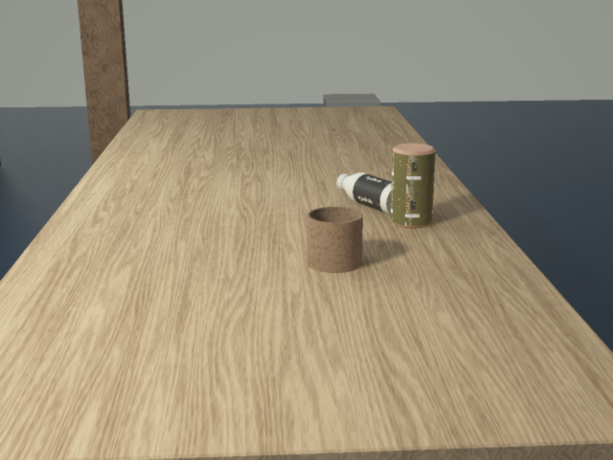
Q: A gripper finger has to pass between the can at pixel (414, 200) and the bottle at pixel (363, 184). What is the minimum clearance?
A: 0.006 m
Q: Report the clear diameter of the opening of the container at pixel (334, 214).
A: 0.070 m
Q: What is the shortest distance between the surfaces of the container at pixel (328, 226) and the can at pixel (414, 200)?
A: 0.148 m
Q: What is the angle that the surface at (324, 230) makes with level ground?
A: 90°
